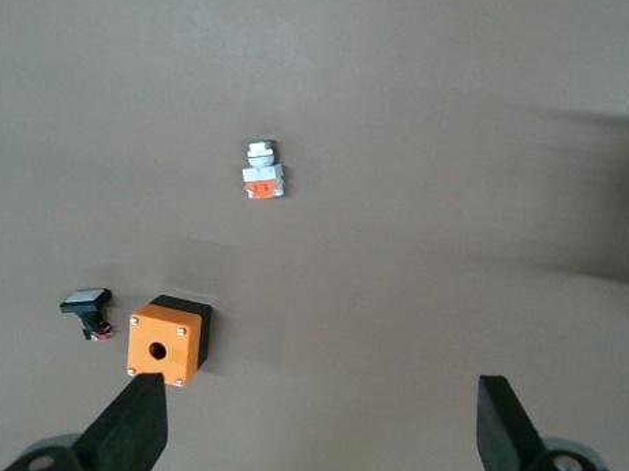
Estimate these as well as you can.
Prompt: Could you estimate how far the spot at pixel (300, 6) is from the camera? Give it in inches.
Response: 21.7 inches

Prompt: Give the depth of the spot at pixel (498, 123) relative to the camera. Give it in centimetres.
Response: 53.5 centimetres

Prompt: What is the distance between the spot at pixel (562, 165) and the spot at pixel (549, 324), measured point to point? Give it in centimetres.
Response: 17.7 centimetres

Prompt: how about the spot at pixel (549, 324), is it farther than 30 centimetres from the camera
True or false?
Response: true

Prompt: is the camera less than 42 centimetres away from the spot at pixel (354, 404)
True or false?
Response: false

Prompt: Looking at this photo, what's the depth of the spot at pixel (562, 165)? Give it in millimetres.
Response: 531 millimetres

